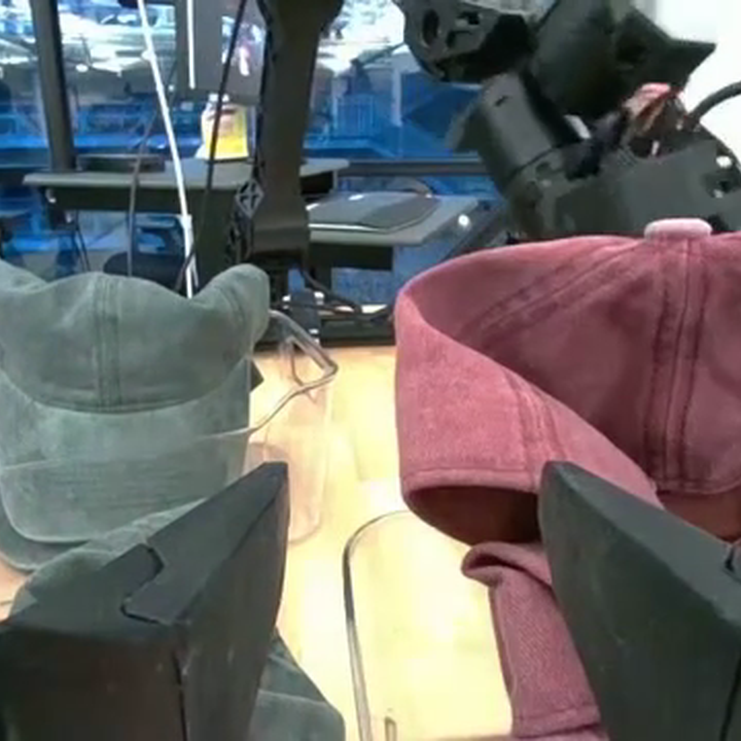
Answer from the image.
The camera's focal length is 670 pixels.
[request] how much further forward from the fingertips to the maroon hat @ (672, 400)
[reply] 11.2 cm ahead.
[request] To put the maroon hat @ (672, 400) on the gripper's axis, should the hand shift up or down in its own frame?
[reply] Move the gripper down.
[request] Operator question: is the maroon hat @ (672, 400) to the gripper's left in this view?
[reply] no
